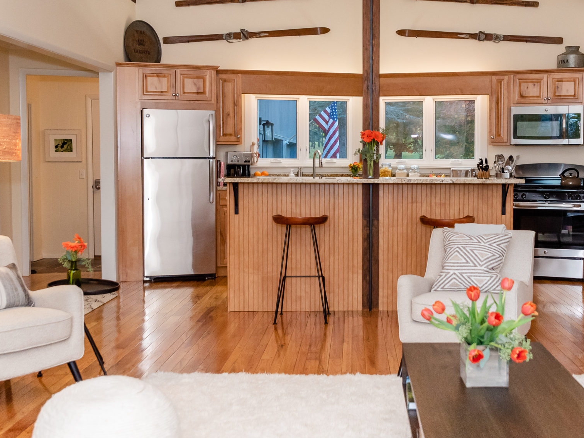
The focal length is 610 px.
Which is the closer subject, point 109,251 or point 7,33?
point 7,33

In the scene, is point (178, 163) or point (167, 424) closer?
point (167, 424)

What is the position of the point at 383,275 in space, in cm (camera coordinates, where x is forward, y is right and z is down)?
(486, 73, 45)

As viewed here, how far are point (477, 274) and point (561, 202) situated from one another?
2931 millimetres

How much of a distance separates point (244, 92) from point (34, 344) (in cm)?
405

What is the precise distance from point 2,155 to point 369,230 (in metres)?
2.64

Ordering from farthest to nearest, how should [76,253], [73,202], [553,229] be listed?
[73,202] → [553,229] → [76,253]

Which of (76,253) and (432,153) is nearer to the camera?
(76,253)

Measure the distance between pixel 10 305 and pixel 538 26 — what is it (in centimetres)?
576

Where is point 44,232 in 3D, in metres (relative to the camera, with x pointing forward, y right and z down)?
(7.44, -2.91, 0.15)

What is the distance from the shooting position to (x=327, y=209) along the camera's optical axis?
4850 millimetres

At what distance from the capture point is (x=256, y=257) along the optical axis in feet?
16.0

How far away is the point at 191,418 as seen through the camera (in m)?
2.81

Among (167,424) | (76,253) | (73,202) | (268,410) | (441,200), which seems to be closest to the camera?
(167,424)

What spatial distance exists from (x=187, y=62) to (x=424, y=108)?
2687 millimetres

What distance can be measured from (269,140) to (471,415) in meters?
5.23

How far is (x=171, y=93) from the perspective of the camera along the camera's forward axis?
608 centimetres

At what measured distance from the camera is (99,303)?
519 cm

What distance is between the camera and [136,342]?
13.3 feet

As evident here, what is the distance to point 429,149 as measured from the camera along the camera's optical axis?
6726mm

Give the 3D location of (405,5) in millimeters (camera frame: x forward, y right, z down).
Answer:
(6524, 1257, -2361)

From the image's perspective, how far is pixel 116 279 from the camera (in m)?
6.14

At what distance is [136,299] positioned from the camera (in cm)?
536
